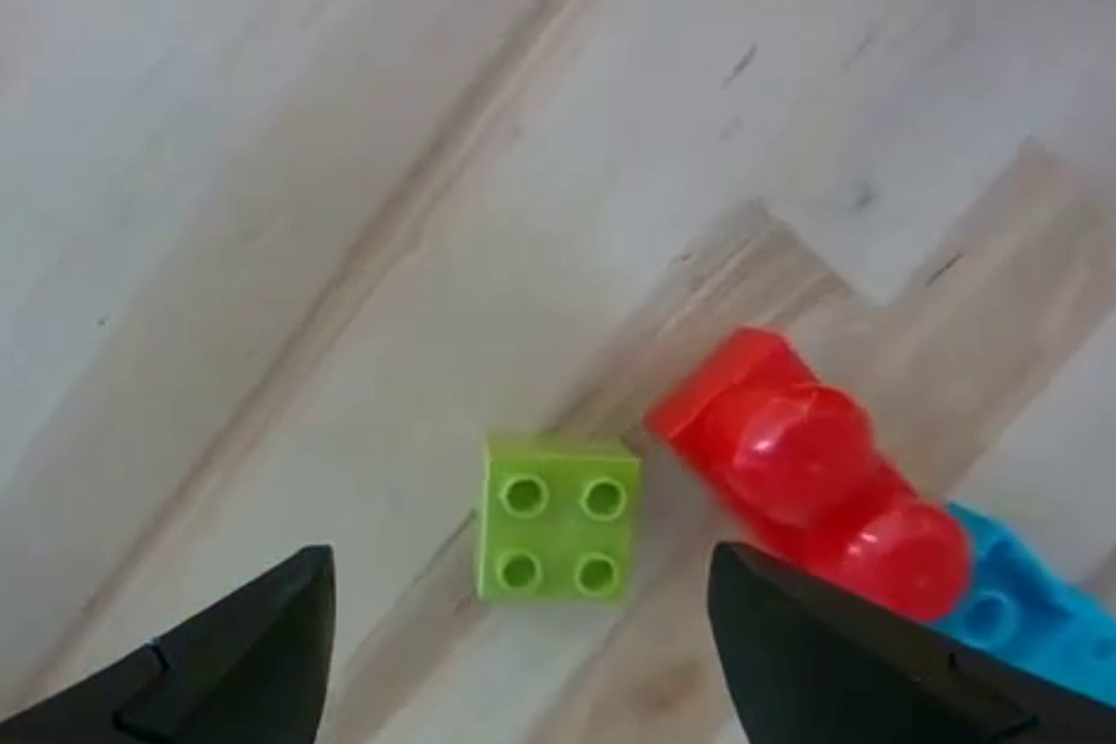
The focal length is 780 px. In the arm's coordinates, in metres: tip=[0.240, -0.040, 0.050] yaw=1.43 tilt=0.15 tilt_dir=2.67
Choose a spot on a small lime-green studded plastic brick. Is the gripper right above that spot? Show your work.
Small lime-green studded plastic brick: at (560, 488)
Spot straight below the gripper: (496, 481)
Error right in the image ~ 0.013 m
Error up in the image ~ -0.002 m
Image right, in the arm's axes = (cos(yaw), sin(yaw)) = (cos(1.43), sin(1.43)) = (0.140, 0.990)
Image up, in the arm's axes = (-sin(yaw), cos(yaw)) = (-0.990, 0.140)
Move = error right * image right + error up * image up = 0.013 * (0.140, 0.990) + (-0.002) * (-0.990, 0.140) = (0.004, 0.013) m
Goal = tip + move = (0.240, -0.040) + (0.004, 0.013) = (0.244, -0.027) m
Distance to move = sqrt(0.004**2 + 0.013**2) = 0.014 m
Lined up (within 0.02 m)? 0.014 < 0.02, so yes
